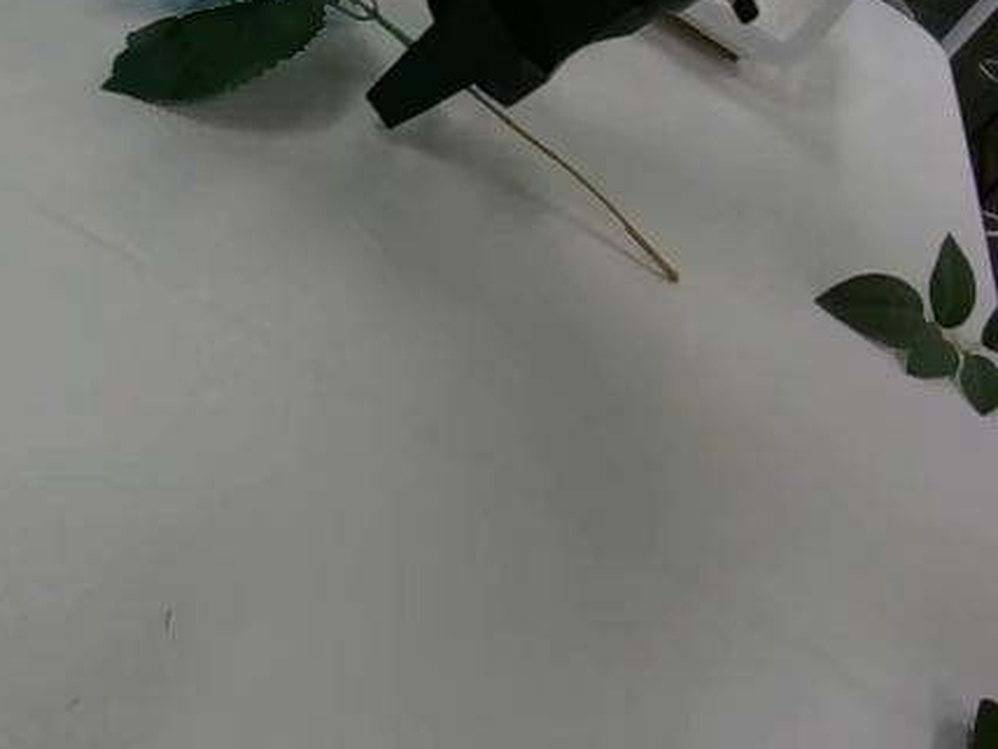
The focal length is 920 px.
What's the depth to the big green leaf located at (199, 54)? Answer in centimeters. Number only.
39.6
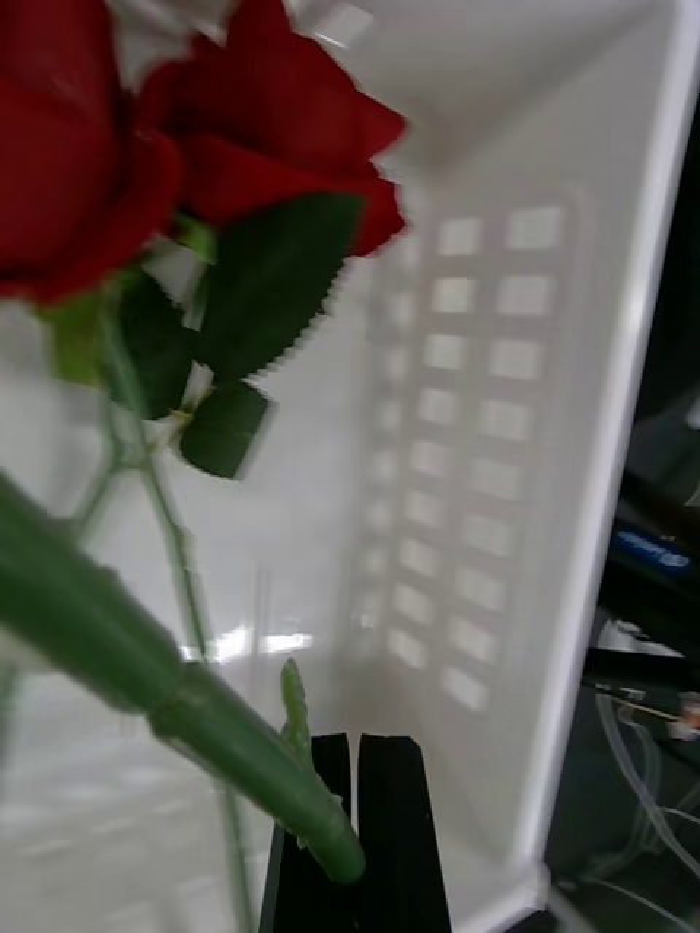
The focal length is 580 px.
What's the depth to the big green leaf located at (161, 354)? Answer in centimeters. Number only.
16.9
